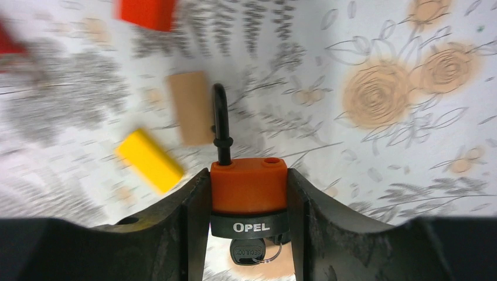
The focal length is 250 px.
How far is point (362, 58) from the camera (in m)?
0.156
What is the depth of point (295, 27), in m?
0.155
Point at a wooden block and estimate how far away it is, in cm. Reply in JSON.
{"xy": [189, 86], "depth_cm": 16.5}
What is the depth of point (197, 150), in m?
0.194
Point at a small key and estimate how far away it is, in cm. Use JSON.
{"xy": [247, 249], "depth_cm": 14.5}
